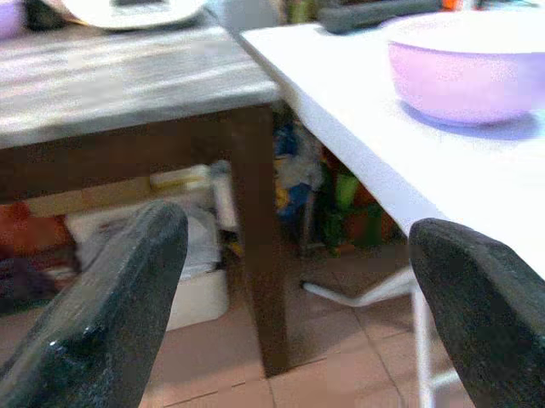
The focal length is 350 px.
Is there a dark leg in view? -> Yep.
